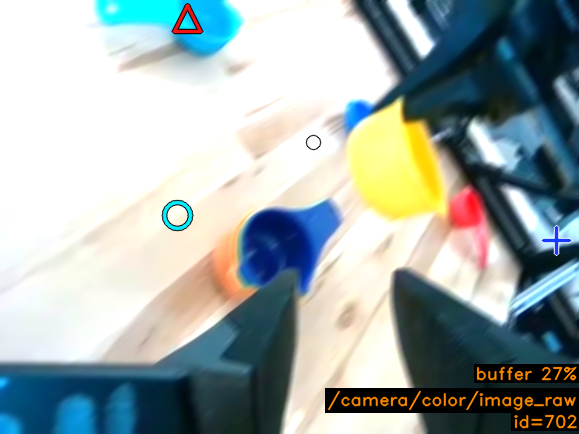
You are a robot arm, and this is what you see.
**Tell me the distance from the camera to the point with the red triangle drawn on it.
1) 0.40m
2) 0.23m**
1

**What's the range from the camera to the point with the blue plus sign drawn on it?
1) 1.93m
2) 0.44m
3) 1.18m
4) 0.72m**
4

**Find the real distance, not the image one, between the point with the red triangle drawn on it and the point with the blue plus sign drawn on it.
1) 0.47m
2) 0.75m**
2

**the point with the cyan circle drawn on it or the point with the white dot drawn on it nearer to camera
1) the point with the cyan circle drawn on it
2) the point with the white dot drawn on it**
1

